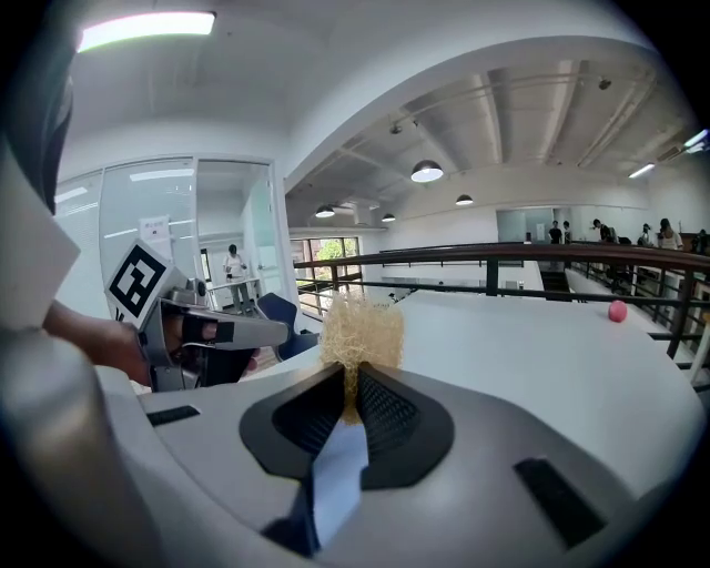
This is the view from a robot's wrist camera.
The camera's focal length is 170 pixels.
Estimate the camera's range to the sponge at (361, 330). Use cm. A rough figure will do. 11 cm or so.
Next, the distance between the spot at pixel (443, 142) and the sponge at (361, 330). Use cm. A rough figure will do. Approximately 507 cm.
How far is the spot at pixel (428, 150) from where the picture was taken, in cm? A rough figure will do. Somewhere near 355 cm.
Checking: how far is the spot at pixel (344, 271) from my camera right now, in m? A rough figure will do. 7.45 m, roughly.
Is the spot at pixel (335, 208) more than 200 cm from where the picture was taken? Yes
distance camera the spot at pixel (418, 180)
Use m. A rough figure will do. Approximately 2.56 m.
